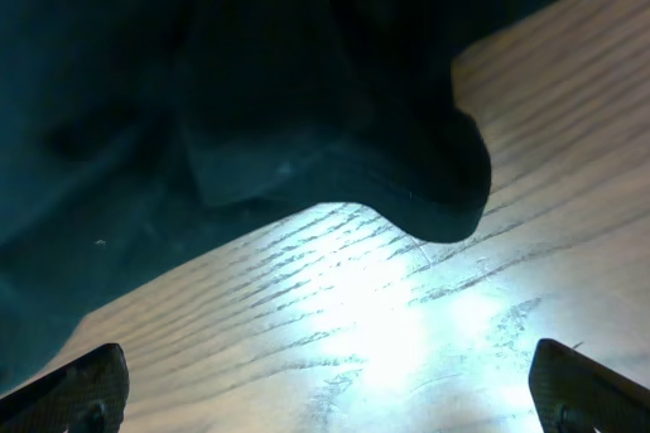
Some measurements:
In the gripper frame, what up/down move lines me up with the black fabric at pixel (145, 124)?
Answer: up by 4.4 centimeters
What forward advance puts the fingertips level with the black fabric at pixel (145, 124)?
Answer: about 7.2 centimeters
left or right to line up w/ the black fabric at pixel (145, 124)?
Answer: left
